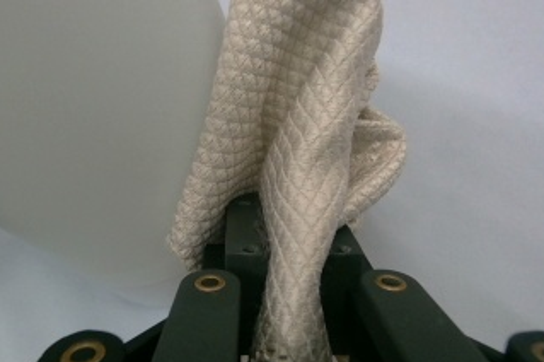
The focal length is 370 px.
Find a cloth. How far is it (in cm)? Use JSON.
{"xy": [297, 144], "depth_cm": 8.2}
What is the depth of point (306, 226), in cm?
7.9
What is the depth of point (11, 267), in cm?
16.8
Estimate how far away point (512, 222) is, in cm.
11.4
